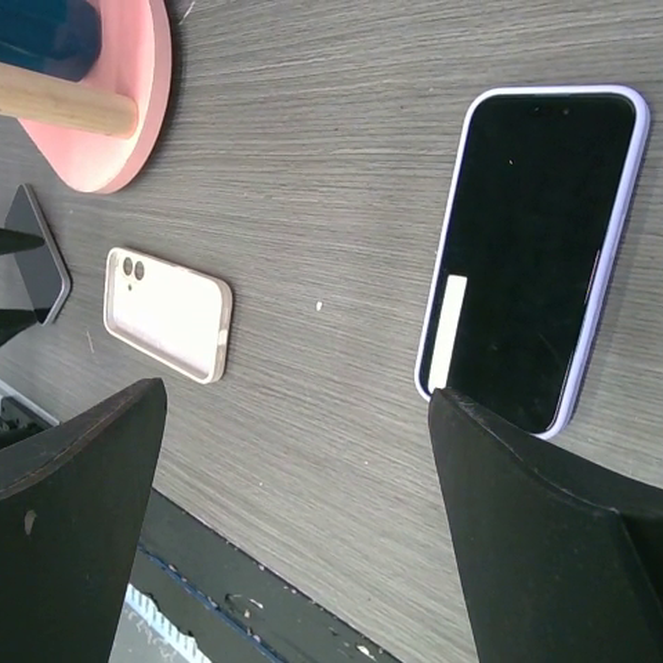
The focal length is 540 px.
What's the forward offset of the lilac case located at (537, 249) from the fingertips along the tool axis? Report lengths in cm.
9.5 centimetres.

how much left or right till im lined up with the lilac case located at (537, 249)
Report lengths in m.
0.103 metres to the right.

